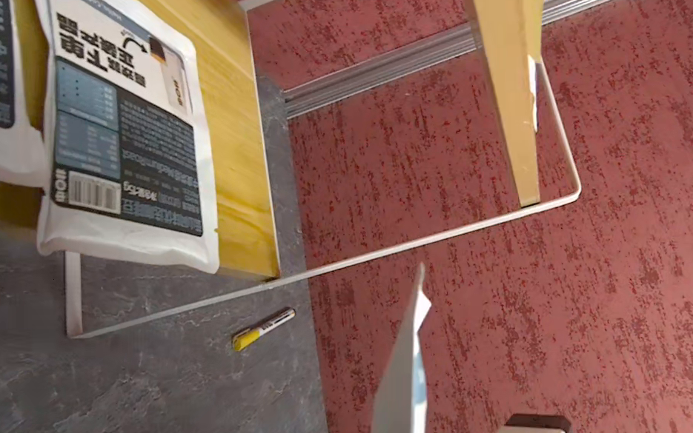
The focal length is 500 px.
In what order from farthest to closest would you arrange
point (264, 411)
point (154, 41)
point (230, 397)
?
point (264, 411), point (230, 397), point (154, 41)

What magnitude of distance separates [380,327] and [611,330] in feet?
1.085

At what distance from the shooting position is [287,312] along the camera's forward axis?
0.669 metres

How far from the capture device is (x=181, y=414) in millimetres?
465

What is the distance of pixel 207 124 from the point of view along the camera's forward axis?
277mm

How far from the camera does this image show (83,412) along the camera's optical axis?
1.245 feet

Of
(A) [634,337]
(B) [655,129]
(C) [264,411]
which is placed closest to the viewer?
(C) [264,411]

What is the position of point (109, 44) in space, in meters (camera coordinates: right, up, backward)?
(-0.099, 0.069, -0.225)

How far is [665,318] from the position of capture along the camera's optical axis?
0.621 meters

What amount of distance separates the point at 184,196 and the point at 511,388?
0.579m

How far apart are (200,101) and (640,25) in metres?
0.718

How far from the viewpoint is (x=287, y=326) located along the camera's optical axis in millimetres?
673

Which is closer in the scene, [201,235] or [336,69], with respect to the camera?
[201,235]

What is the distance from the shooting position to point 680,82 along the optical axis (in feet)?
2.210

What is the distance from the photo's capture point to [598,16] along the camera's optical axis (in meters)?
0.741

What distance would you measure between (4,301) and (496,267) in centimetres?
57.6

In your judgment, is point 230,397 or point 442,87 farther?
point 442,87

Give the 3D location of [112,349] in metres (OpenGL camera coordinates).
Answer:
(-0.178, -0.096, -0.416)

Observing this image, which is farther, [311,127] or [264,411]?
[311,127]

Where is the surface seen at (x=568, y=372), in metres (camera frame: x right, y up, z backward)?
(0.304, -0.199, -0.654)

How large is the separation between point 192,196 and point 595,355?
1.966ft

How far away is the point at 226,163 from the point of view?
0.310 metres

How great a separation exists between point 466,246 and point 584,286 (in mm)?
176
